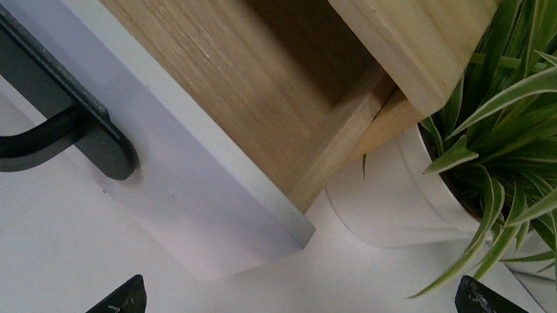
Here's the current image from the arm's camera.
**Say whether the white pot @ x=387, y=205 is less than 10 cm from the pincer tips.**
Nope

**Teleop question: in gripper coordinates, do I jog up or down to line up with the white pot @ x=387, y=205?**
Down

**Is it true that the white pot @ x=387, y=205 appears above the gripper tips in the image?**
Yep

